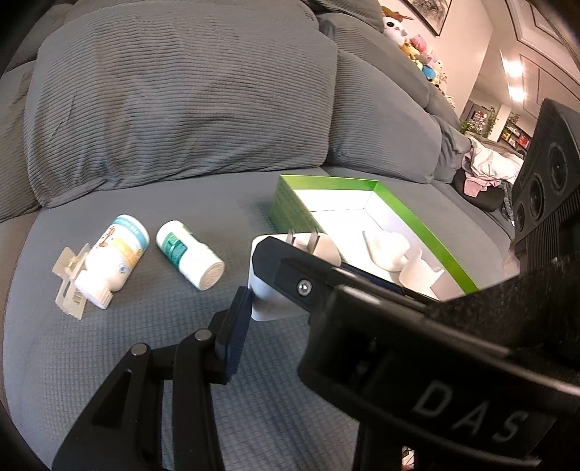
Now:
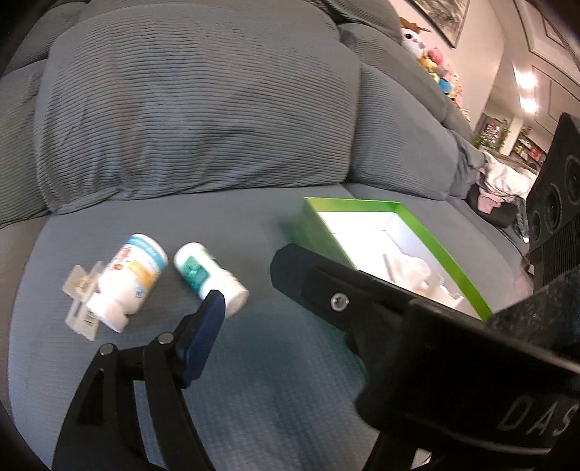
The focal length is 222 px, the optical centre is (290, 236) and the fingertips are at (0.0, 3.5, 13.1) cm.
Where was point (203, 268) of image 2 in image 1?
[182, 243]
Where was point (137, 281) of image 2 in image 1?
[122, 257]
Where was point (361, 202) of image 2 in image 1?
[338, 180]
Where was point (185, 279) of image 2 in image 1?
[166, 254]
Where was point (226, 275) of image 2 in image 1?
[203, 249]
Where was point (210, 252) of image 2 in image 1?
[188, 228]
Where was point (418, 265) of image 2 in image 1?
[397, 240]
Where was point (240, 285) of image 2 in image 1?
[216, 257]
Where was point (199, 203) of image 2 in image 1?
[181, 188]
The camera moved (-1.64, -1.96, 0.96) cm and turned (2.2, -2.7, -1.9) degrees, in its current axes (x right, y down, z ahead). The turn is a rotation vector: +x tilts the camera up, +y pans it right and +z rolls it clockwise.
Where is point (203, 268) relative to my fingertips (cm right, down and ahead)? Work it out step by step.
In image 1: (182, 243)
Lens distortion: too large to triangulate
Depth ≈ 19.9 cm
Right of the camera ≈ -8.3 cm
Down from the camera ≈ 3.0 cm
Offset = (right, down, depth) - fingertips = (-8.3, 3.0, 19.9) - (0.0, 3.5, 13.1) = (-8.3, -0.5, 6.8) cm
Between the fingers? no
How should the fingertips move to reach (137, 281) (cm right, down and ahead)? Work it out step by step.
In image 1: (122, 257)
Lens distortion: too large to triangulate
Depth ≈ 16.5 cm
Right of the camera ≈ -13.9 cm
Down from the camera ≈ 4.1 cm
Offset = (right, down, depth) - fingertips = (-13.9, 4.1, 16.5) - (0.0, 3.5, 13.1) = (-13.9, 0.6, 3.4) cm
Between the fingers? no
